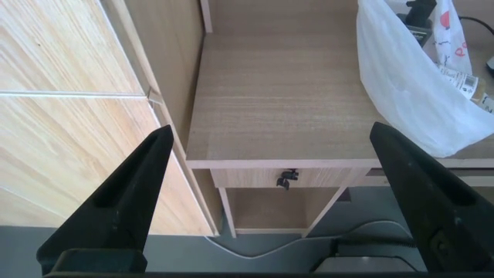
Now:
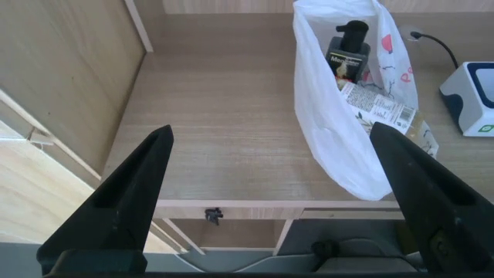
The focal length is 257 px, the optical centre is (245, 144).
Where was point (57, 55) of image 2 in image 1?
[164, 23]
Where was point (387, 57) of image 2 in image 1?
[444, 33]
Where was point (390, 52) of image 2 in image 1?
[447, 28]
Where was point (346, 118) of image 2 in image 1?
[433, 76]
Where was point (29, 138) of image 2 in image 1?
[148, 96]
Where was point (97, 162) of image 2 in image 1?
[181, 129]
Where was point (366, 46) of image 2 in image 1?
[428, 22]
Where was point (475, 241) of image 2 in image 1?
on the gripper
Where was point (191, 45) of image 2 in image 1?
[246, 26]
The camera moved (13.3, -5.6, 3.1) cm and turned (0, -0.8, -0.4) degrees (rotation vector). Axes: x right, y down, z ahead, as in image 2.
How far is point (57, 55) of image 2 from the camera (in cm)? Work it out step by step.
In image 1: (164, 23)
Lens distortion: small
With the camera's turn undone = (164, 23) rotated by (0, 0.8, 0.4) degrees = (169, 23)
Shift in x = 169 - 57 = 112 px
Pixels from centre = 169 - 245 = -76 px
Depth = (focal length * move right - pixels from centre * move ahead) / shift = (257 * 13.3 - (-76) * 3.1) / 112 = (3418.1 - (-235.6)) / 112 = 3653.7 / 112 = 32.6 cm
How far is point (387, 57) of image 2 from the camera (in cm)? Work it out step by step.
In image 1: (444, 33)
Lens distortion: small
With the camera's turn undone = (444, 33) rotated by (0, 0.8, 0.4) degrees = (451, 33)
Shift in x = 451 - 387 = 64 px
Pixels from centre = 451 - 245 = 206 px
Depth = (focal length * move right - pixels from centre * move ahead) / shift = (257 * 13.3 - 206 * 3.1) / 64 = (3418.1 - 638.6) / 64 = 2779.5 / 64 = 43.4 cm
